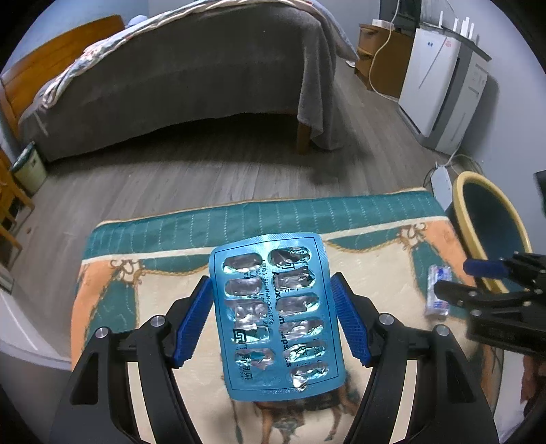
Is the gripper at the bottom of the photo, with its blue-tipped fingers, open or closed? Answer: The gripper is partly closed, with its fingers holding an item between them.
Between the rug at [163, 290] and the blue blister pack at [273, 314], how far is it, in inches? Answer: 5.3 in
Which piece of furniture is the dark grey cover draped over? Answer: The bed
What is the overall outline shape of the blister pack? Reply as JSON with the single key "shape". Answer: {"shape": "rounded rectangle"}
